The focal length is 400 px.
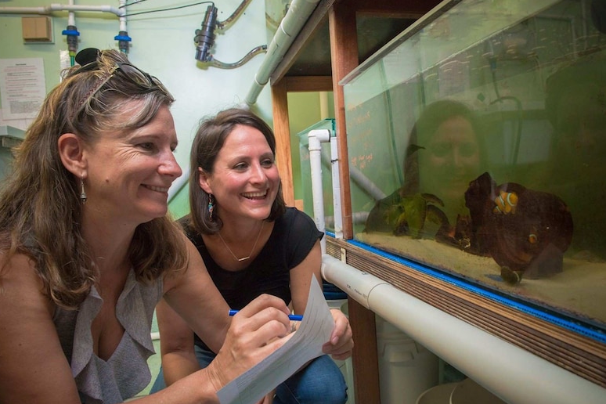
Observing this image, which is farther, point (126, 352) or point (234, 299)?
point (234, 299)

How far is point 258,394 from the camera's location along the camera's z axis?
2.14 feet

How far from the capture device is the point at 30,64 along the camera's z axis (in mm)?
2524

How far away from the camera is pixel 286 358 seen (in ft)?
2.12

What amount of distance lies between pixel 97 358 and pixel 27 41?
2.49 m

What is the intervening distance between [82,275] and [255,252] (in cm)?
61

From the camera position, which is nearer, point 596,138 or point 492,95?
point 596,138

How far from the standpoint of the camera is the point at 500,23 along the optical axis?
705mm

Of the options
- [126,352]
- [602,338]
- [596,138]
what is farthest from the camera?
[126,352]

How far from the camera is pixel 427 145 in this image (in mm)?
1006

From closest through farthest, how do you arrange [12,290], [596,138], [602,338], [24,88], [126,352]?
[602,338] → [596,138] → [12,290] → [126,352] → [24,88]

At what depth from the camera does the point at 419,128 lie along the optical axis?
1034 mm

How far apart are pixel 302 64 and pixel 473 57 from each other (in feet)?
4.29

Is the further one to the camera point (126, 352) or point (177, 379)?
point (177, 379)

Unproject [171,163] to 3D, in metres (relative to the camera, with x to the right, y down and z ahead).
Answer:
(-0.27, -0.08, 0.83)

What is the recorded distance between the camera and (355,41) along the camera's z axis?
50.7 inches

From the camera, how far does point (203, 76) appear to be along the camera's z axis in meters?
2.71

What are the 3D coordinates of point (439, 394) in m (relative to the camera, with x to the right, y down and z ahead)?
(0.42, 0.59, 1.21)

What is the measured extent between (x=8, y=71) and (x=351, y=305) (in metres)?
2.55

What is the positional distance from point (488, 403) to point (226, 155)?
39.6 inches

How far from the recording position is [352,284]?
113 centimetres

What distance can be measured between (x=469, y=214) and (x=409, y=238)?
0.27m

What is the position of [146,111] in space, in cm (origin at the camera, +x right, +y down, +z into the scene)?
(-31, -18, 80)
